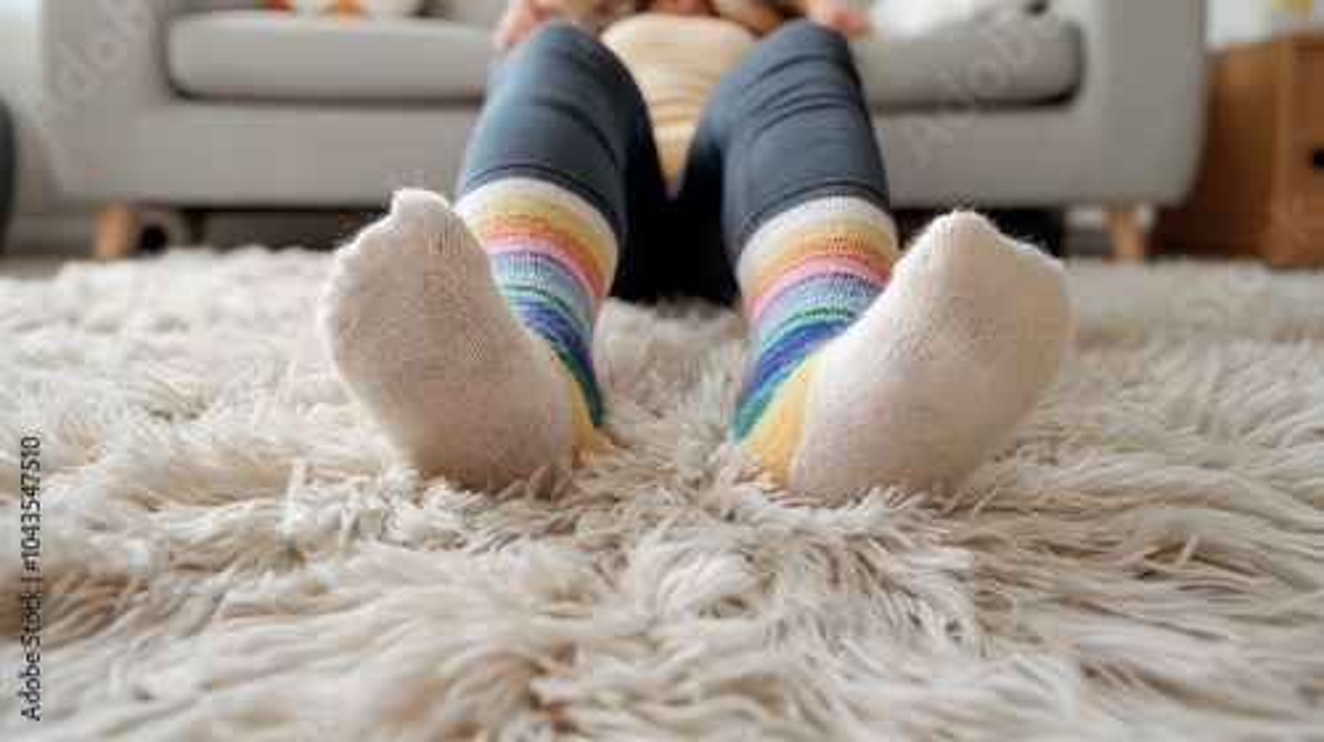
Taking its longest dimension, the couch cushion at pixel <462, 64> measures about one hundred forty-nine centimetres.
Judging from the image, the sock cuff at pixel <546, 213> is about eleven centimetres long.
In camera coordinates, the sock cuff at pixel <546, 213> has a depth of eighty-seven centimetres.
The couch cushion at pixel <462, 64> and the dark blue jeans at pixel <724, 170> sit about one hundred nineteen centimetres from each other.
